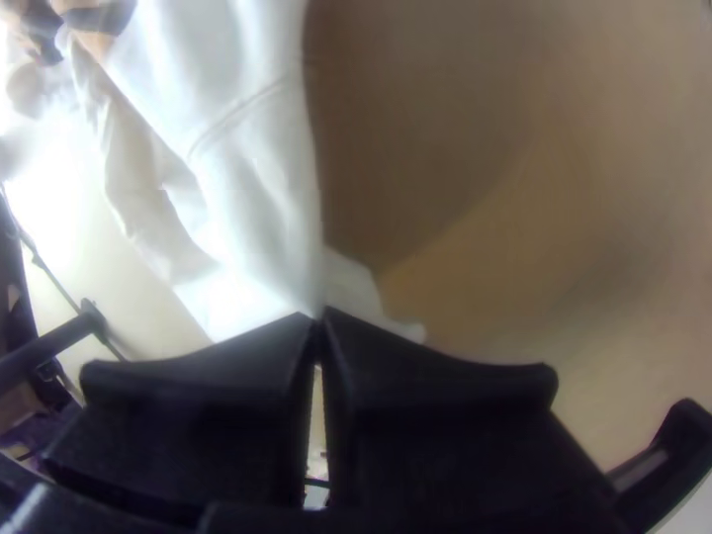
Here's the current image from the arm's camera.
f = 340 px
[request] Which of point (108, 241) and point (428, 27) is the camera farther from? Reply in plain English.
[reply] The more distant is point (108, 241).
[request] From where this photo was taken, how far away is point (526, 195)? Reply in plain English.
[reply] I'd estimate 15.7 cm.
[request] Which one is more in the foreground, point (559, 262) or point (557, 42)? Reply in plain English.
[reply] Going with point (557, 42).
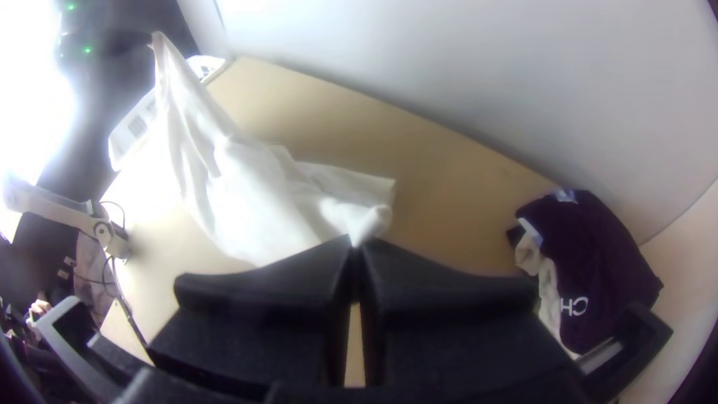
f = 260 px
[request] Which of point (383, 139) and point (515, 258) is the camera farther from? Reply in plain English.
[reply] The more distant is point (383, 139).
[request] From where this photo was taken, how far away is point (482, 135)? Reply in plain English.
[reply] I'd estimate 59.1 cm.
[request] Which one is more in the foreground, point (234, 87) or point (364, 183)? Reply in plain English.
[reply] Going with point (364, 183).
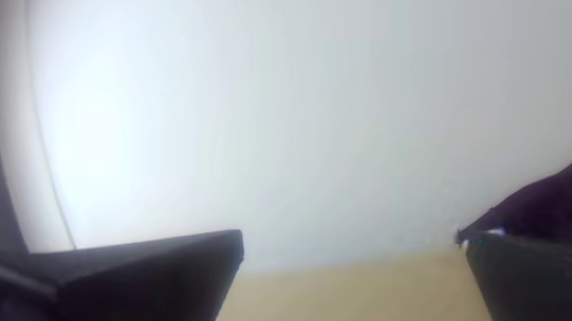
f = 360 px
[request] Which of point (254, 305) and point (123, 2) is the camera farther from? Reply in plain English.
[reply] The more distant is point (123, 2).
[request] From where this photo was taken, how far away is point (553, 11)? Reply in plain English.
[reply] I'd estimate 47.2 cm.
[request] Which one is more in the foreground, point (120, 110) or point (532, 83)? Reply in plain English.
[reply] Going with point (532, 83).
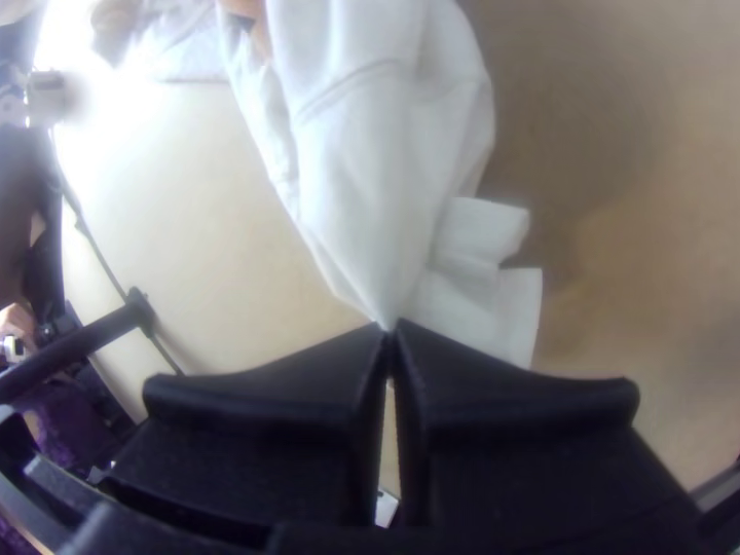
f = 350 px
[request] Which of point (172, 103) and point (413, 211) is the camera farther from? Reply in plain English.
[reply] The more distant is point (172, 103).
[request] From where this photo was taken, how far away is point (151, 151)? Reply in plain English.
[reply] I'd estimate 24.4 cm.
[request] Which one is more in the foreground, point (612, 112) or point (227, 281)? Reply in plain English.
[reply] Going with point (612, 112).
